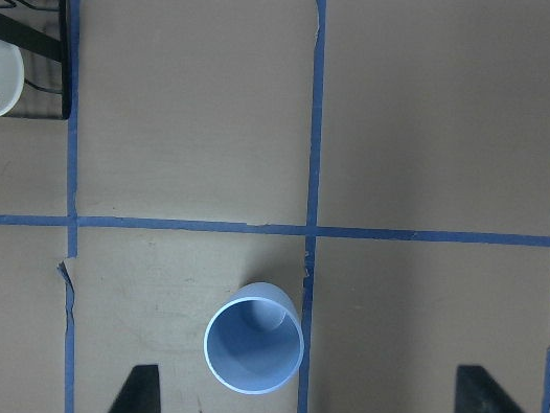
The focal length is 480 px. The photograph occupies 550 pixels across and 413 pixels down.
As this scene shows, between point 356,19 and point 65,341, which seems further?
point 65,341

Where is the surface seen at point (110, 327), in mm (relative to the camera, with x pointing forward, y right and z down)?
(494, -168, 124)

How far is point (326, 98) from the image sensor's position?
18.46 inches

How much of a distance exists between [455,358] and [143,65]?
1.382 ft

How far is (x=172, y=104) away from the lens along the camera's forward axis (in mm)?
475

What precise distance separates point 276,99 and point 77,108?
198 millimetres

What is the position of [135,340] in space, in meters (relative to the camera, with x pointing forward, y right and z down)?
(0.494, -0.143, 0.137)

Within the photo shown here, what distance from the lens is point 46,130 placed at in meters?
0.48

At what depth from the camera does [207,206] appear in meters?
0.48

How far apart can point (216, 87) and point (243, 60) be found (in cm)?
3.6

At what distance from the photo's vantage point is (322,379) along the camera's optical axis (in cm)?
49.0

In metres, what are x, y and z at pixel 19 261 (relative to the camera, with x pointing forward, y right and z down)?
(0.492, -0.262, 0.057)

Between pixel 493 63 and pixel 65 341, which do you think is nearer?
pixel 493 63

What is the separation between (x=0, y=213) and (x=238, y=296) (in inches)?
10.74

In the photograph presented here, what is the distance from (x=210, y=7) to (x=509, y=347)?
0.44 meters

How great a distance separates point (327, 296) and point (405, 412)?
0.14 metres

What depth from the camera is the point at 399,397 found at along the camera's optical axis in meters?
0.49

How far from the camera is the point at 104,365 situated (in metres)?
0.50

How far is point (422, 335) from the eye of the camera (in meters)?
0.48

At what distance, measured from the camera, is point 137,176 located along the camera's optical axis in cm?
48.1
